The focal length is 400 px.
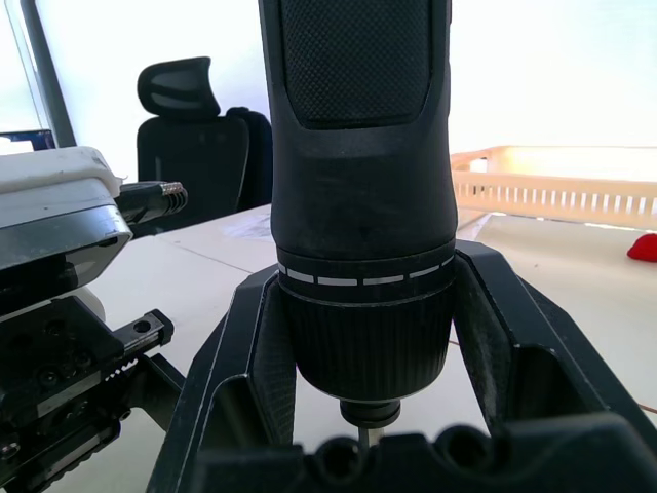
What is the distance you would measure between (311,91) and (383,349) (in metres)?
0.049

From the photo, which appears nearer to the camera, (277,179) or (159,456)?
(159,456)

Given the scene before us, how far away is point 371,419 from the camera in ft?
0.300

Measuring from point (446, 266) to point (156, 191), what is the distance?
0.335ft

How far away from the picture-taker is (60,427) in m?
0.132

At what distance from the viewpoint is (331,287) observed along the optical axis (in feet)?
0.237

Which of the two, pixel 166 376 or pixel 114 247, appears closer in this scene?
pixel 114 247

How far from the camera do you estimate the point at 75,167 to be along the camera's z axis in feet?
0.313

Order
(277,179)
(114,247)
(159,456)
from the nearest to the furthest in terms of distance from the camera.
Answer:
(159,456) < (277,179) < (114,247)

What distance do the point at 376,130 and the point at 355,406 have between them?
6.1cm

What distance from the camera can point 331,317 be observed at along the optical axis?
75 mm

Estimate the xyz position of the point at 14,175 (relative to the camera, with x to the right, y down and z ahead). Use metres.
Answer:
(-0.068, -0.015, 0.086)

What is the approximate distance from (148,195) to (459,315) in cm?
10.4

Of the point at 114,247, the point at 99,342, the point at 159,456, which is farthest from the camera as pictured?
the point at 99,342

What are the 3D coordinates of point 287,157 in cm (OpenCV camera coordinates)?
(-0.7, -1.5, 7.2)

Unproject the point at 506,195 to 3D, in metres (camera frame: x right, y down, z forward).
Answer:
(0.194, -0.052, 0.436)

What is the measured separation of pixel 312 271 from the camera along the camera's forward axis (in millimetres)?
73

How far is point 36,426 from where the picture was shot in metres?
0.123

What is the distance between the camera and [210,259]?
1.646 ft

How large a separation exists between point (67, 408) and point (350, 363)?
0.111 metres

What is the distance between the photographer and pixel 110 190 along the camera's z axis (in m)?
0.105

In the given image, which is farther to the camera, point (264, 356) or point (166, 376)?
point (166, 376)

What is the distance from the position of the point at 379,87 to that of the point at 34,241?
7.8 centimetres
